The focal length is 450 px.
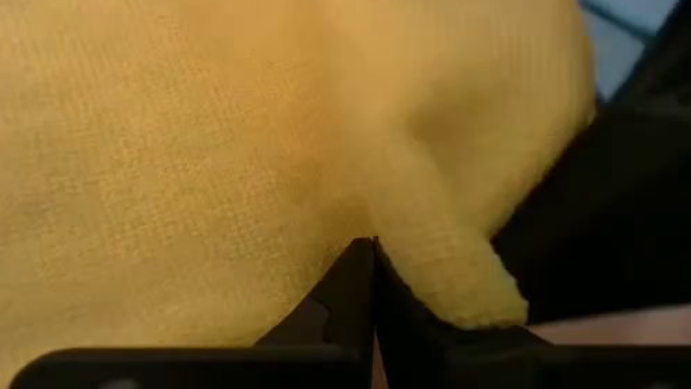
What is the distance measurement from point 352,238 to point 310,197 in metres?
0.01

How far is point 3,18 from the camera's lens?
95mm

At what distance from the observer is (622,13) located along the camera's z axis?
0.674 feet

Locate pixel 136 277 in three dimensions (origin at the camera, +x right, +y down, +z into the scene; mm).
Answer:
(-43, 17, 92)

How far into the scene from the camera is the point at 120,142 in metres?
0.10

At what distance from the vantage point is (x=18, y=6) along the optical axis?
9.7 centimetres

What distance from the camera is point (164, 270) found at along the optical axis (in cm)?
9.4

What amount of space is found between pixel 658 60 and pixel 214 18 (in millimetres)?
97

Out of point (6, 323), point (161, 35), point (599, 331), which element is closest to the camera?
point (6, 323)

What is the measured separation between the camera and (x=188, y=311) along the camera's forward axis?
0.310 feet

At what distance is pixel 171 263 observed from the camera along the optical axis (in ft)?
0.31

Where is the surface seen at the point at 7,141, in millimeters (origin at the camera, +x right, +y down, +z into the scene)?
(-70, -11, 89)

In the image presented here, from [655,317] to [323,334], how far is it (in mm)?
137

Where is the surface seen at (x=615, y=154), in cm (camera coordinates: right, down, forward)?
(3.7, -0.6, 6.4)

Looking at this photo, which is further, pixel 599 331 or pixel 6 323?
pixel 599 331

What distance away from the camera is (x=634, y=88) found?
72mm

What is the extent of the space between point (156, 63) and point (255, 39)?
1.03 inches

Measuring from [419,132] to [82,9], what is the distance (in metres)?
0.08

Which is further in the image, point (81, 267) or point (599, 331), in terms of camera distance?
point (599, 331)

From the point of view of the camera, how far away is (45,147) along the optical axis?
9.1 centimetres

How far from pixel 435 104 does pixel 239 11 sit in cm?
6.0

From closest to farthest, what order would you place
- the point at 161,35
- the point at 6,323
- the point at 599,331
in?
the point at 6,323, the point at 161,35, the point at 599,331

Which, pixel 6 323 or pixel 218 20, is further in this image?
pixel 218 20
